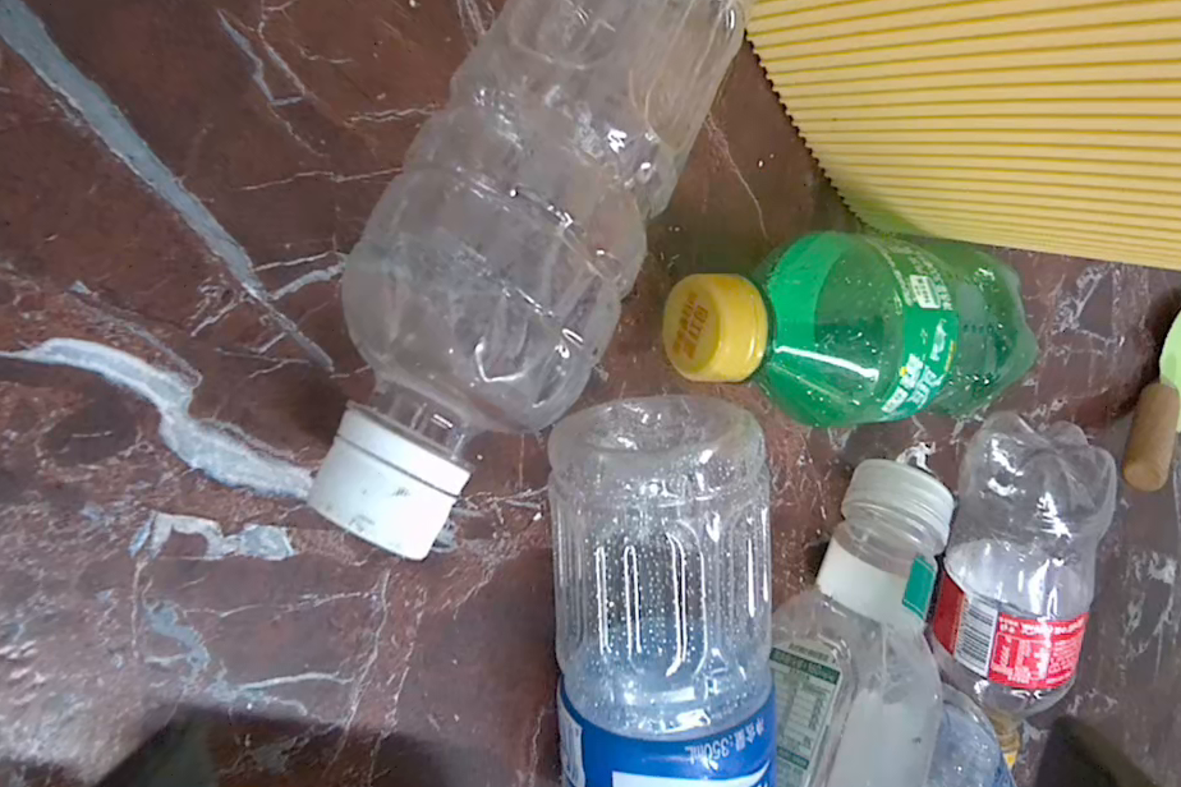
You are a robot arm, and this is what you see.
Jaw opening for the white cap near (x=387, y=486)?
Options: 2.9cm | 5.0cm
2.9cm
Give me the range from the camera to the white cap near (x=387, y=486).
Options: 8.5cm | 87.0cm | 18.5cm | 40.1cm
18.5cm
